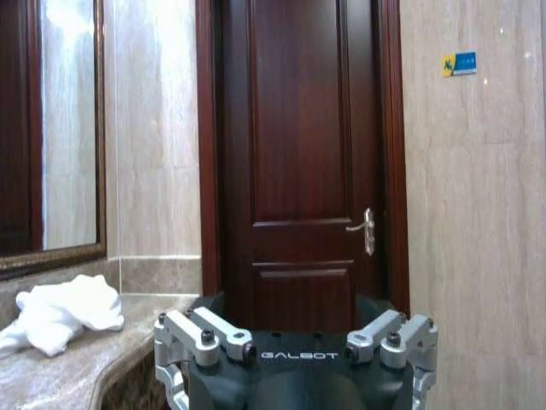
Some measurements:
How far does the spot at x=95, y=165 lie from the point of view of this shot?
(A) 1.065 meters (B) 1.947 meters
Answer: A
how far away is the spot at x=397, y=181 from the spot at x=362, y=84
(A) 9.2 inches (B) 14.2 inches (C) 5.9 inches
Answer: B
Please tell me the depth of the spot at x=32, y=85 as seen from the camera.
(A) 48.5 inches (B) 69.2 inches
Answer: A
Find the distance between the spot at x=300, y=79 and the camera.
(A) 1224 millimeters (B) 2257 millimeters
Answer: A
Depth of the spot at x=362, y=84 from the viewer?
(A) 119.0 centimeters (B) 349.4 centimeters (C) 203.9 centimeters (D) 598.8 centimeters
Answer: A
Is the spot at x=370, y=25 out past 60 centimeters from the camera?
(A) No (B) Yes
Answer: B
